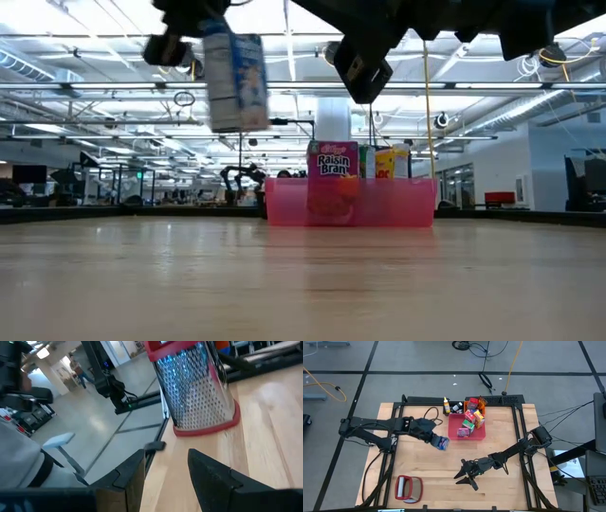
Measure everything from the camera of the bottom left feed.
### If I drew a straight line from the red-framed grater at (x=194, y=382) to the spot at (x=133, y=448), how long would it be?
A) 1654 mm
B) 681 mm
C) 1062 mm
A

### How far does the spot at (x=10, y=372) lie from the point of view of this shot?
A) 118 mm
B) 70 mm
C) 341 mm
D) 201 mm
C

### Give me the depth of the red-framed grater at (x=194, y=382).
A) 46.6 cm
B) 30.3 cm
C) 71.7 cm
B

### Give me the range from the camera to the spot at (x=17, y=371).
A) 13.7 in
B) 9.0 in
A

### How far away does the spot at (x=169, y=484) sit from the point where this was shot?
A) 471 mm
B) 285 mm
B

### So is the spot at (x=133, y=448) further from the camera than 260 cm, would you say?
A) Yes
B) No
B

